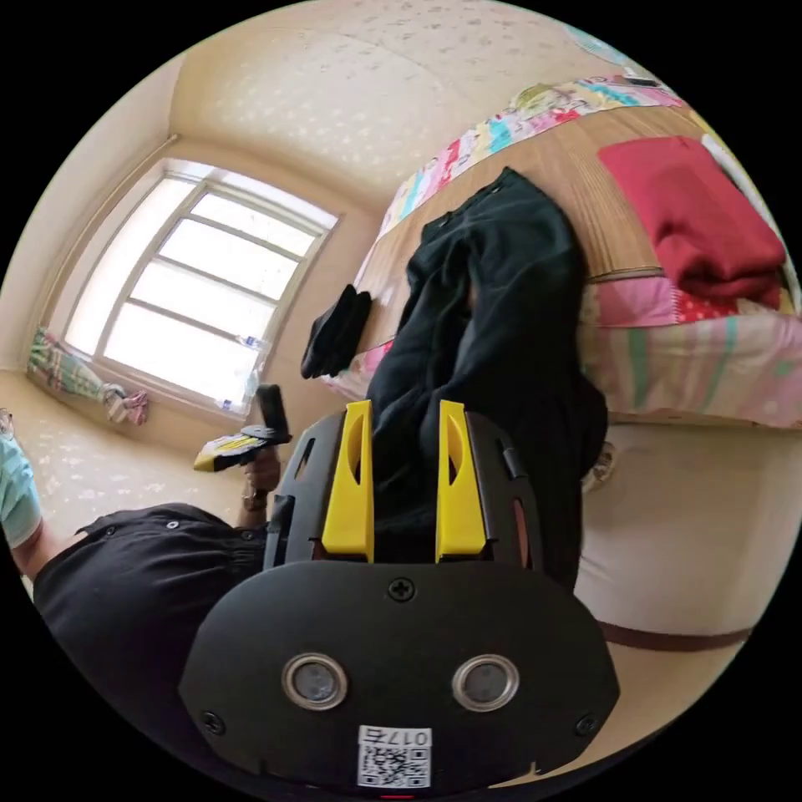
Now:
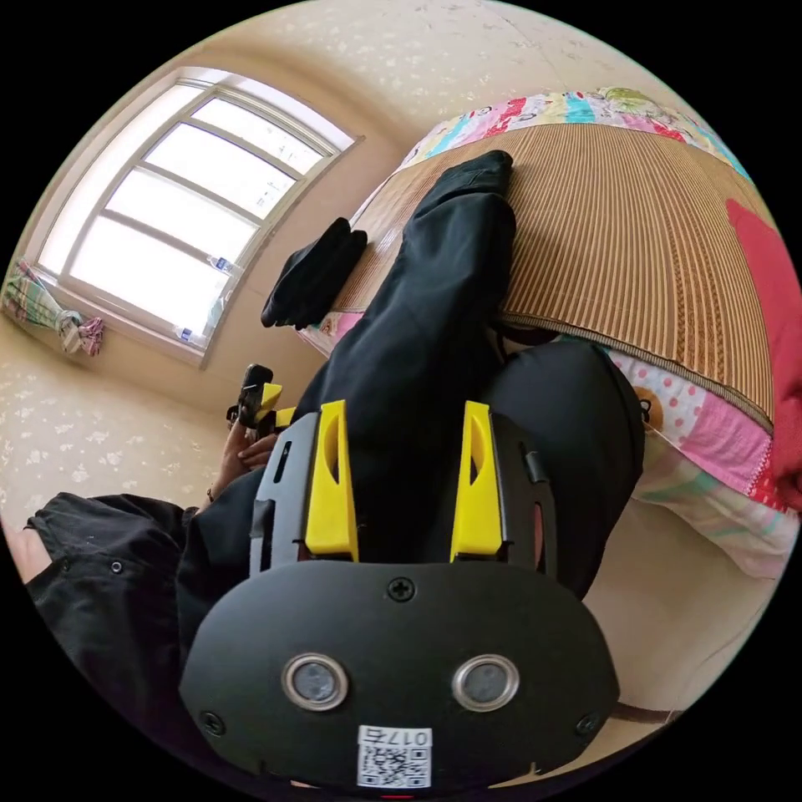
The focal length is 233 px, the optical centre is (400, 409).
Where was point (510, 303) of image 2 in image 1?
[470, 300]
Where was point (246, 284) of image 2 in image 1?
[276, 355]
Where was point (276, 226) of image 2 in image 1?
[292, 303]
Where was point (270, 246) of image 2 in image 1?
[290, 320]
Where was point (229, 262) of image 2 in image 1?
[257, 339]
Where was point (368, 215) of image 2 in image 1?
[367, 277]
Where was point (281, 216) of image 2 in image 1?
[293, 295]
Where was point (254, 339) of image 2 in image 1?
[290, 401]
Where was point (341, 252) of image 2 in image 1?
[355, 309]
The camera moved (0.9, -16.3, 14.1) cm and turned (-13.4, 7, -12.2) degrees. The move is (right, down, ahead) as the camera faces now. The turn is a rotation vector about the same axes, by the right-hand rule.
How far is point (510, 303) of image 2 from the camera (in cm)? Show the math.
In image 1: (470, 300)
Lens distortion: too large to triangulate
Depth by eye ~ 26.8 cm
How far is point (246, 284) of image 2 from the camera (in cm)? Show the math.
In image 1: (276, 355)
Lens distortion: too large to triangulate
Depth by eye ~ 116.0 cm
